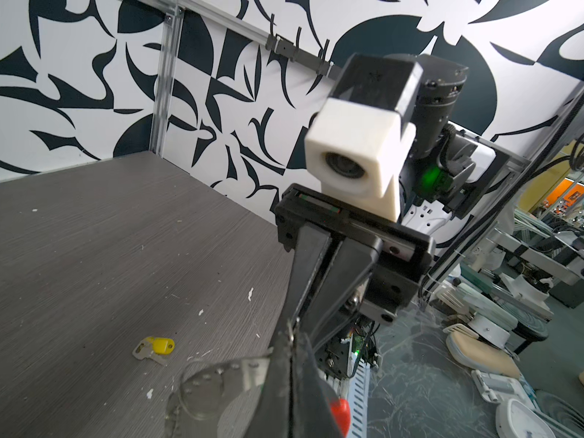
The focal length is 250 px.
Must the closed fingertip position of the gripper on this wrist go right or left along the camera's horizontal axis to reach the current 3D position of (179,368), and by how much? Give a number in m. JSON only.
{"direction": "left", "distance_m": 0.170}

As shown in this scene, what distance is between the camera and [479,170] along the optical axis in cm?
38.8

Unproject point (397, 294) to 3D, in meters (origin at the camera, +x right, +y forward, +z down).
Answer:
(0.070, 0.164, 0.046)

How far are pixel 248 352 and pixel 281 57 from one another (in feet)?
2.24

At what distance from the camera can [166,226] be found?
0.60 m

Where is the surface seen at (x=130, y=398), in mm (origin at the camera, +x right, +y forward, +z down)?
(-213, 329, 221)

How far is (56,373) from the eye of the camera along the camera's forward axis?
1.046 feet

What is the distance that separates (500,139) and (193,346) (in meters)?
0.79

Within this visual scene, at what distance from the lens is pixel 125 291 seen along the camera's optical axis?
17.12 inches

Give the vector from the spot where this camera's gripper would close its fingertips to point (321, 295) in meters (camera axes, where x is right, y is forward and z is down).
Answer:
(0.018, 0.036, -0.009)

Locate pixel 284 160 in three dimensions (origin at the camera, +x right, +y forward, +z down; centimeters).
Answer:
(-2.3, 77.5, -17.7)

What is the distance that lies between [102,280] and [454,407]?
72.6 centimetres

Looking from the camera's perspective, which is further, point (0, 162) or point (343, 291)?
point (0, 162)

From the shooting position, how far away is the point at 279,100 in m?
0.71

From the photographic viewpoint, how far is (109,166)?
2.257ft

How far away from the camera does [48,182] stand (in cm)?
55.7

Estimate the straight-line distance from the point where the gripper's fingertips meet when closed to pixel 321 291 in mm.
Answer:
43

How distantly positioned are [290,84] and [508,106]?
539 mm

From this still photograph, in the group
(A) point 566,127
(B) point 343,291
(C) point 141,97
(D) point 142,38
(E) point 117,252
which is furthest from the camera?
(C) point 141,97

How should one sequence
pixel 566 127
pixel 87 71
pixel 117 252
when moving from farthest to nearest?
pixel 87 71, pixel 566 127, pixel 117 252

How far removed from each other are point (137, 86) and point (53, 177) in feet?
1.09

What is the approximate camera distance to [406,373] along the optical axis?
536mm

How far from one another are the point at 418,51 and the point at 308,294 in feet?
2.21

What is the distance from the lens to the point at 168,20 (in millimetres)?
697

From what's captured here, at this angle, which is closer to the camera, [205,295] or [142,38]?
[205,295]

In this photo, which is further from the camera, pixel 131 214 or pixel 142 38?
pixel 142 38

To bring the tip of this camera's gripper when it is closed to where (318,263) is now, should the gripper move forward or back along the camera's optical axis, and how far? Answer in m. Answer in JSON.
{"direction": "forward", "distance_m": 0.046}
